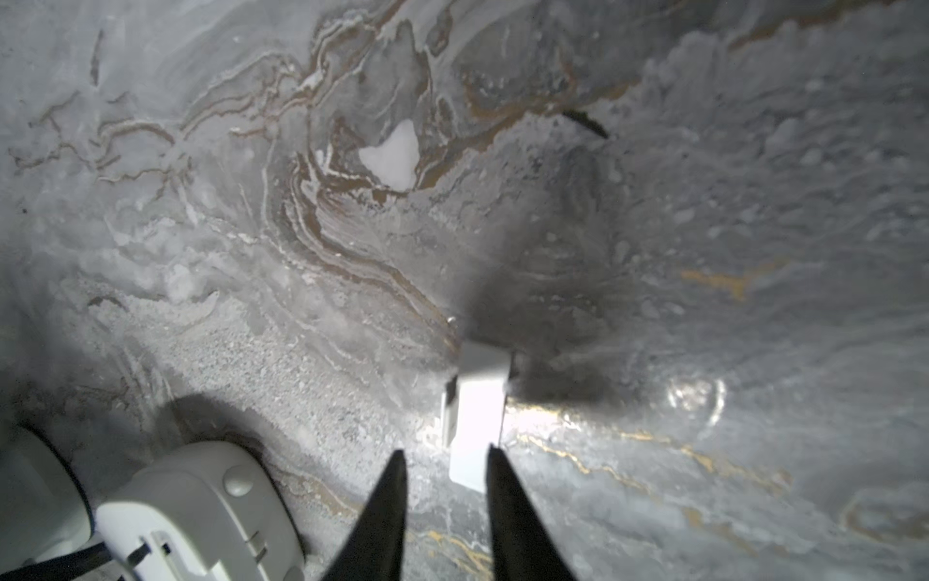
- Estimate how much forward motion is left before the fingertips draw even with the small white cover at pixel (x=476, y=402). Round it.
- About 1 inch, forward only.
